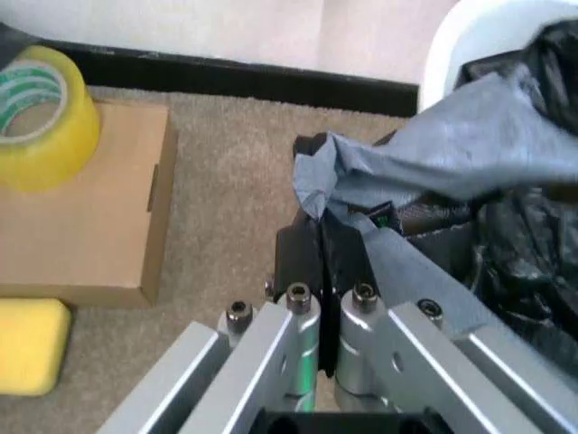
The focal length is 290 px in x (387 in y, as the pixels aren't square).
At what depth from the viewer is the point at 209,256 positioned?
0.383 meters

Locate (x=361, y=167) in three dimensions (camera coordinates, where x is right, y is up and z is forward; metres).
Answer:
(0.033, 0.018, 0.135)

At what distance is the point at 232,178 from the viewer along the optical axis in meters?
0.428

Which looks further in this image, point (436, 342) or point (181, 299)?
point (181, 299)

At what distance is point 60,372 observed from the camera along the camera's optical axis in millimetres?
302

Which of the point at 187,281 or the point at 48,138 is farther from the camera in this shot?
the point at 187,281

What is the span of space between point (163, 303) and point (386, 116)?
1.386ft

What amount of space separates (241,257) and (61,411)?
0.222 metres

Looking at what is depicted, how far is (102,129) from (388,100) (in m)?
0.430

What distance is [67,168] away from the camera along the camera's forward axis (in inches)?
12.32

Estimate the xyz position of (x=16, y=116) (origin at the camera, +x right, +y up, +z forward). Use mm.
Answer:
(-306, 86, 320)

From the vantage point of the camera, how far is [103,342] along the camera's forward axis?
32.1 cm

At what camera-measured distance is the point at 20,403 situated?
28.6 cm

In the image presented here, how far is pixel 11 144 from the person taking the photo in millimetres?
278

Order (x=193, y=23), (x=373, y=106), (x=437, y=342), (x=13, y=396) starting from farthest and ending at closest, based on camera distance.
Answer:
1. (x=373, y=106)
2. (x=193, y=23)
3. (x=13, y=396)
4. (x=437, y=342)

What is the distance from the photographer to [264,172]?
0.441 m

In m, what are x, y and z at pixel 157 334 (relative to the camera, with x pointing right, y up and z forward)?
(-0.153, -0.100, 0.334)

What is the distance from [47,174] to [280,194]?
0.275 m

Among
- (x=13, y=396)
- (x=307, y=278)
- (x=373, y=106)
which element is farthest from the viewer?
(x=373, y=106)

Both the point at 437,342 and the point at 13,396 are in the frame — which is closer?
the point at 437,342

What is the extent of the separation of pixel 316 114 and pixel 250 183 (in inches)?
6.03

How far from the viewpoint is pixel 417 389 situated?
0.071m
